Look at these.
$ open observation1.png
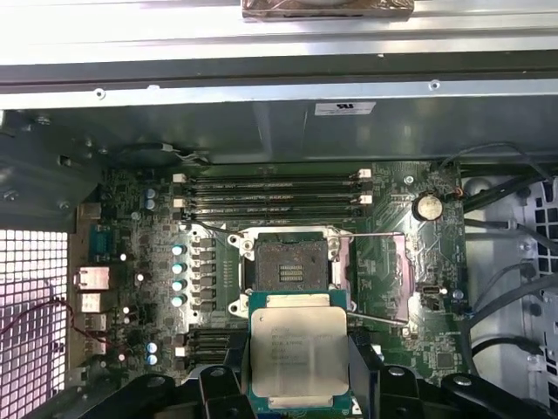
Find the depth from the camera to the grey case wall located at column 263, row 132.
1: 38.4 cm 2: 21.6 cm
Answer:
2
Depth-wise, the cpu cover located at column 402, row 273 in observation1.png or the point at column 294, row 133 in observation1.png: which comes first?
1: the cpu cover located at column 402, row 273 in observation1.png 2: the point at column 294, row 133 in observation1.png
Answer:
2
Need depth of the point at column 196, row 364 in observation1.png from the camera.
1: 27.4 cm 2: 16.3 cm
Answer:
1
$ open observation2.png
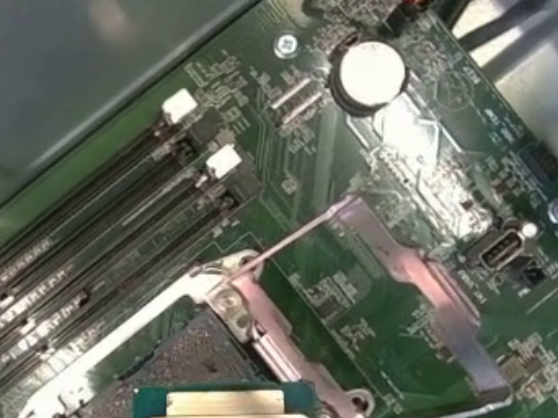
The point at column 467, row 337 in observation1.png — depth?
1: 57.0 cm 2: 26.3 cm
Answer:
2
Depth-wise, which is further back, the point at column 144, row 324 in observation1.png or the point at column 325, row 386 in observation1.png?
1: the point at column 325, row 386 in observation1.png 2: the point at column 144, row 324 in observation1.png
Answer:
2
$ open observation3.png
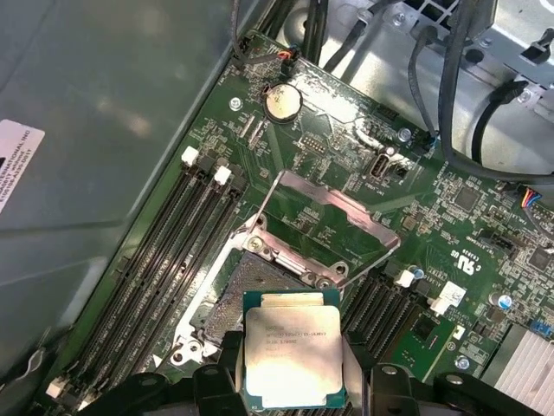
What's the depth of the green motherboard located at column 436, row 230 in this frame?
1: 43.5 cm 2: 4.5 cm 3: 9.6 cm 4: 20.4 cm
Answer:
4
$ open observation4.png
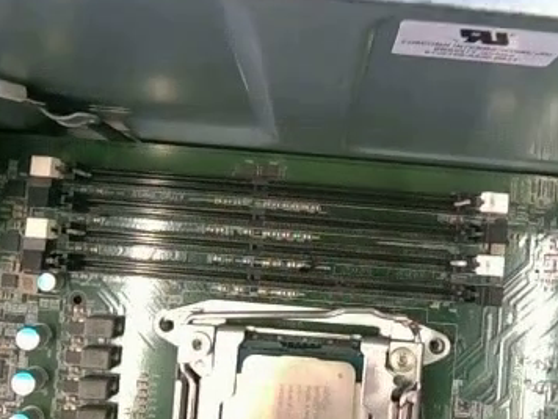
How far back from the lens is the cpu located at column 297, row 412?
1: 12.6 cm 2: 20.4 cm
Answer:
2
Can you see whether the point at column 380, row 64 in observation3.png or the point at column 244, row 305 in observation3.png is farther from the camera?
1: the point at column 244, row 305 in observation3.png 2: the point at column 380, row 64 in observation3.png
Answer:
2
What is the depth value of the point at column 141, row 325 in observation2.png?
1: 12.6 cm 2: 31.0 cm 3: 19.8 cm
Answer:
3
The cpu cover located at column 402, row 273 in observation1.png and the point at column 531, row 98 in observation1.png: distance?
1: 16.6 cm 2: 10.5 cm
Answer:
1
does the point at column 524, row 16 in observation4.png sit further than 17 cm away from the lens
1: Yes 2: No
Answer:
2
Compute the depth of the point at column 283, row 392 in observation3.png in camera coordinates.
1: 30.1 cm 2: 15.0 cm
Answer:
2
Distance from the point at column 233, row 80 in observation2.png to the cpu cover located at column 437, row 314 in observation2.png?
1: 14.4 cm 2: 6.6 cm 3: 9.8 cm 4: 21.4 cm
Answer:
3
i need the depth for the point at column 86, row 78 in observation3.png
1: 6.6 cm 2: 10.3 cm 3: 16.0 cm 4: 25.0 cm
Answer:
2
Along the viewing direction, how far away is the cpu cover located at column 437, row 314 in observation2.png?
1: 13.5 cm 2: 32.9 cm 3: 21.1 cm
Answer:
3
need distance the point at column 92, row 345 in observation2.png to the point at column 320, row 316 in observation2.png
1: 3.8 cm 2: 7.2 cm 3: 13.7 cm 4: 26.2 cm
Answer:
2
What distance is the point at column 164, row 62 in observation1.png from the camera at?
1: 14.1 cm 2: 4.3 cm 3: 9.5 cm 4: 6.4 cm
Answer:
1
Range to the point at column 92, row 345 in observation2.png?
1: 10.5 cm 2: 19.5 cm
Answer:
2
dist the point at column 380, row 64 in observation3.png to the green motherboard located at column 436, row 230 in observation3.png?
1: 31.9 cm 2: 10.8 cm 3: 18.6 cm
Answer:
2
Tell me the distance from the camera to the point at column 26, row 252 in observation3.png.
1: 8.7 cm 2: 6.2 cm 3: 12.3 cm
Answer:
3
